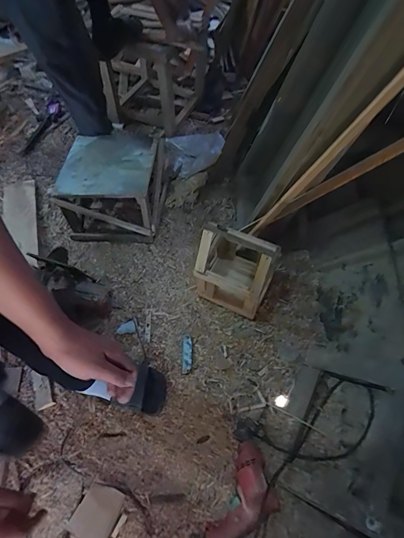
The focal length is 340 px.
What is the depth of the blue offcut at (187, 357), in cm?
101.8
